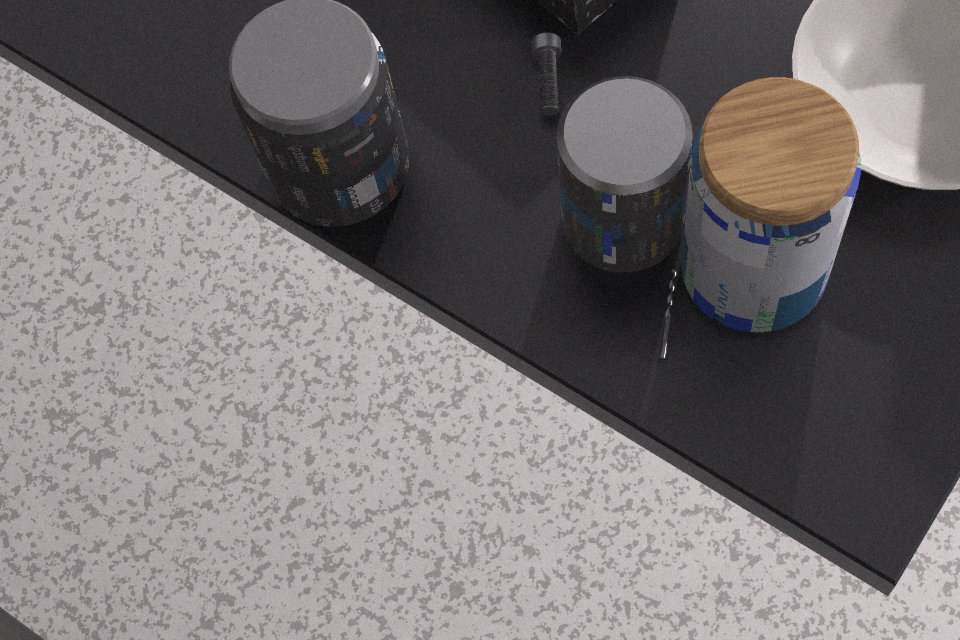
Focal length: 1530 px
Input: How far does the camera sit from the jar near (768,202)?
(1) 761 millimeters
(2) 458 millimeters
Output: (1)
Input: How far are the jar near (768,202) and point (600,147) from each other?
(1) 221 millimeters
(2) 110 millimeters
(3) 55 millimeters
Output: (2)
Input: 1900 millimeters — is point (275,162) closer than that to the camera?
(1) No
(2) Yes
Output: (2)
Input: what's the real distance point (775,190) to the can near (624,172)
(1) 195 millimeters
(2) 93 millimeters
(3) 411 millimeters
(4) 44 millimeters
Output: (2)
Input: Of the two, the can near (624,172) and point (394,507), which is closest to the camera?
(1) point (394,507)
(2) the can near (624,172)
Output: (2)
Input: I'm wondering how far point (798,75) is from point (559,297).
(1) 74 millimeters
(2) 195 millimeters
(3) 120 millimeters
Output: (2)
